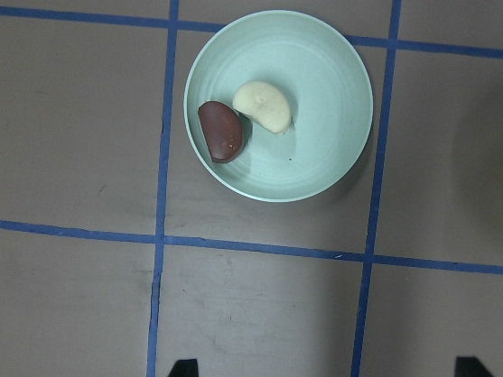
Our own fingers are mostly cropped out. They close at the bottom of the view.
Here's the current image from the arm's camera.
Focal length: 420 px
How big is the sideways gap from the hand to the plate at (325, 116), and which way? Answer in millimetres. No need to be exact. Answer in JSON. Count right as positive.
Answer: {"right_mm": 25}
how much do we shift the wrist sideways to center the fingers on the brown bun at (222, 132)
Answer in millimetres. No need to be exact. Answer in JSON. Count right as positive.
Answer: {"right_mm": -83}
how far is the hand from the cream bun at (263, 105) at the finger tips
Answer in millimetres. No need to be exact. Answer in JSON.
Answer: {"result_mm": 319}
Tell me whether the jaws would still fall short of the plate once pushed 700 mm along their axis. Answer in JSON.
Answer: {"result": false}
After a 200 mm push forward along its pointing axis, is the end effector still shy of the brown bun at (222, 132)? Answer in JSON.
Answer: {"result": true}
